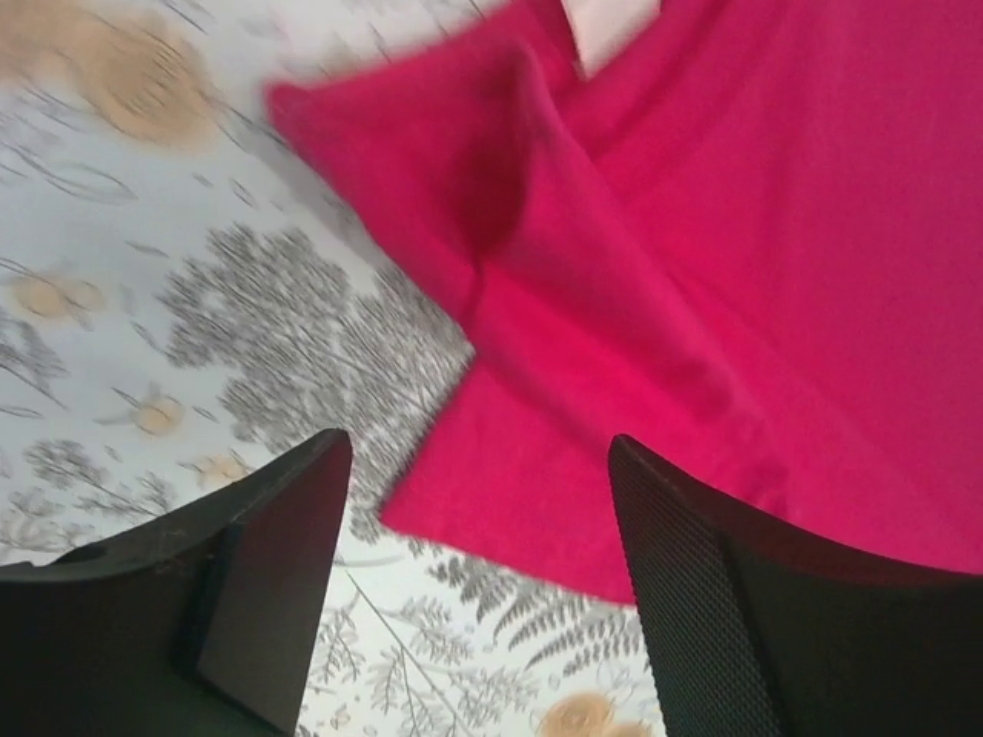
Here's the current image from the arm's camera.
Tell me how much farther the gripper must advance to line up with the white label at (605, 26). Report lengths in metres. 0.108m
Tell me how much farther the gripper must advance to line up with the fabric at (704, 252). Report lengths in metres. 0.084m
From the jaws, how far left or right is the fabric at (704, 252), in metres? Right: 0.079m
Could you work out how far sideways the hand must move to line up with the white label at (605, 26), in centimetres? Right: 3.8cm
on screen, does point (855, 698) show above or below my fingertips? Below
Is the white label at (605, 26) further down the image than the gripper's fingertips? No
